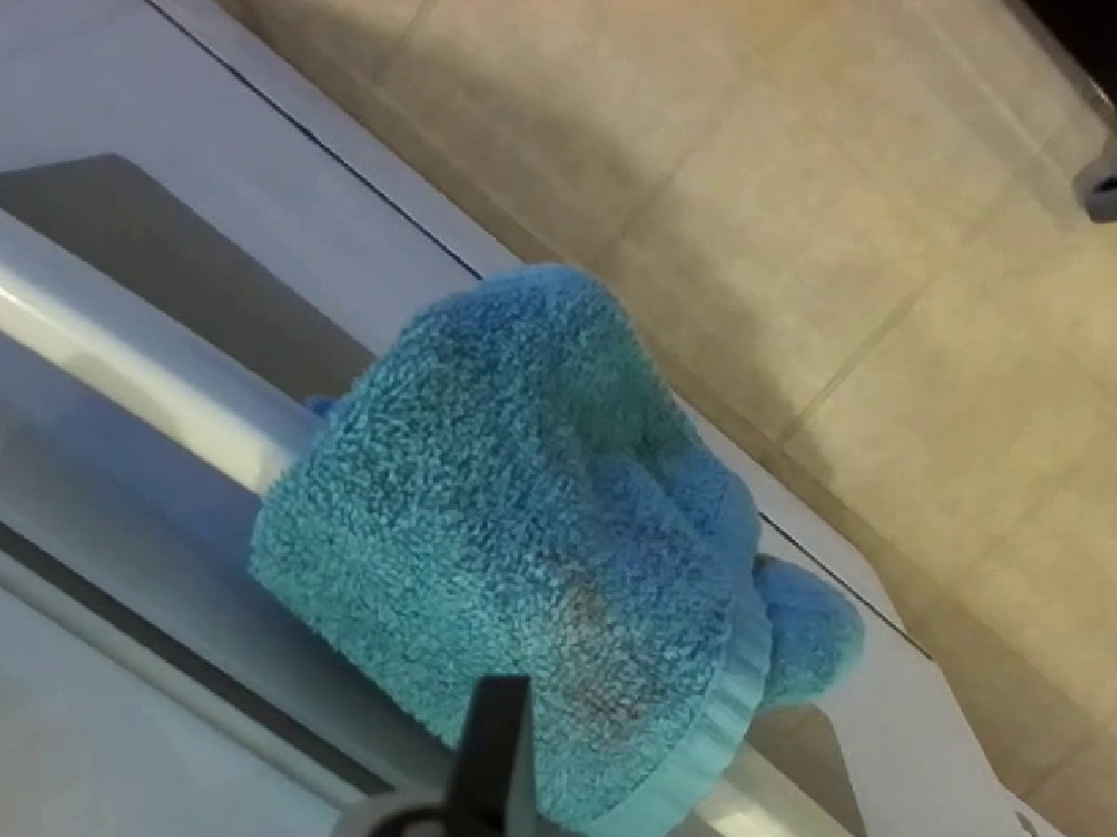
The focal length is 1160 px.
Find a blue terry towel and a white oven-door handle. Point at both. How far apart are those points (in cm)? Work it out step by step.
Blue terry towel: at (528, 548), depth: about 25.2 cm
White oven-door handle: at (8, 289), depth: about 23.5 cm
Gap across the image: about 11.6 cm
Depth gap = 25.2 - 23.5 = 1.7 cm
Straight-line distance = sqrt(gap across the image^2 + depth gap^2) = sqrt(11.6^2 + 1.7^2) = 11.7 cm
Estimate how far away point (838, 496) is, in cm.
102.8
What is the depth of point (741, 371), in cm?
98.9
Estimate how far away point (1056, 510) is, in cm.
104.2
